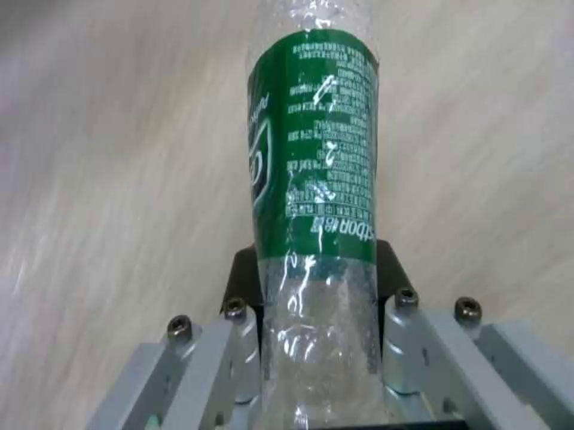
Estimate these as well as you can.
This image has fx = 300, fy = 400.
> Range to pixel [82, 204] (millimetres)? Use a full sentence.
Looking through the camera, pixel [82, 204] is about 228 millimeters away.
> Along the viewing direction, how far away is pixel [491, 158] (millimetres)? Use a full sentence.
Pixel [491, 158] appears at a camera distance of 216 millimeters.
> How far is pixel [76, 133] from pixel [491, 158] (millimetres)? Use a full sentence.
Between pixel [76, 133] and pixel [491, 158], the distance is 339 millimeters.
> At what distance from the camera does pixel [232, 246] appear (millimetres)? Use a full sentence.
Along the camera's viewing axis, pixel [232, 246] is 205 millimeters out.
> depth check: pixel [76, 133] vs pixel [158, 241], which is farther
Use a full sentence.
Seen from the camera, of pixel [76, 133] and pixel [158, 241] the further one is pixel [76, 133].
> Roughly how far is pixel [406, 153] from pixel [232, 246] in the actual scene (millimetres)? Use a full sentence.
The Euclidean distance from pixel [406, 153] to pixel [232, 246] measures 140 millimeters.
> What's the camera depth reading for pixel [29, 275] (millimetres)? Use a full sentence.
From the lens, pixel [29, 275] is about 209 millimeters away.
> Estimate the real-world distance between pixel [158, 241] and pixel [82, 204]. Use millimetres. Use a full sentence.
As the crow flies, pixel [158, 241] to pixel [82, 204] is 72 millimeters.
